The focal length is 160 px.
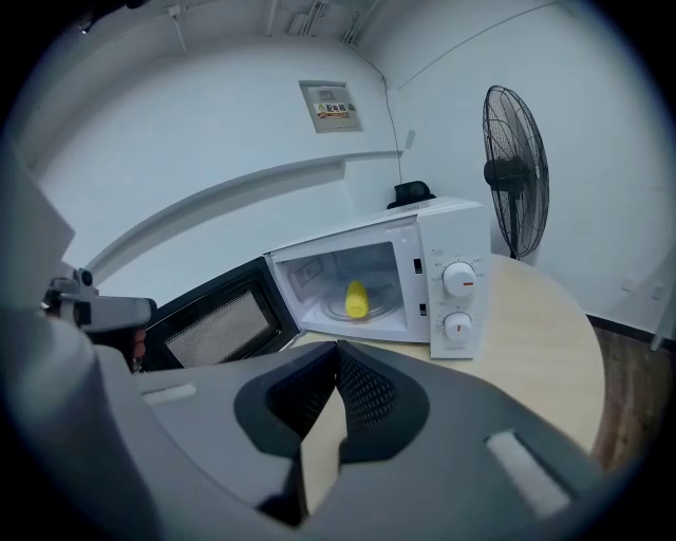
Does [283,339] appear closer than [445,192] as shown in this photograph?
Yes

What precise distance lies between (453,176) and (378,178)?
0.646 meters

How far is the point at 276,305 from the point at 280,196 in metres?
0.982

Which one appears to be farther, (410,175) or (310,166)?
(410,175)

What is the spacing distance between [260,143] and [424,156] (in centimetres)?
134.3

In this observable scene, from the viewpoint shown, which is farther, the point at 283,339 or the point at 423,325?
the point at 283,339

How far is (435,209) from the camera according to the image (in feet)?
0.559

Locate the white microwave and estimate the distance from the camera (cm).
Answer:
(444,227), 15.9 cm

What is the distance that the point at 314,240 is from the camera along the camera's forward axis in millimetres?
288

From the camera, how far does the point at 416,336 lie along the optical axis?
270mm

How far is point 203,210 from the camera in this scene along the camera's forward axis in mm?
887

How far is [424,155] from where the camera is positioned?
46.18 inches

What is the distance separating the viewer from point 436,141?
1.020 m

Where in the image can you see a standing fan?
(514, 170)

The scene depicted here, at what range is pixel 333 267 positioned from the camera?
614 mm

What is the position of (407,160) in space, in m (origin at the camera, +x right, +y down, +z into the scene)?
(0.645, -0.999, 1.284)

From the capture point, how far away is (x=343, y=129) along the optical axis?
3.427ft

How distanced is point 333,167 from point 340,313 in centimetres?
123.7

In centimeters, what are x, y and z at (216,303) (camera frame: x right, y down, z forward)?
(-25.9, 8.1, 28.2)

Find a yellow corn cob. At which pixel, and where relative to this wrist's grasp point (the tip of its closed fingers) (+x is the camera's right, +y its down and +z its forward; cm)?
(355, 299), offset (4.2, 2.1, 23.2)
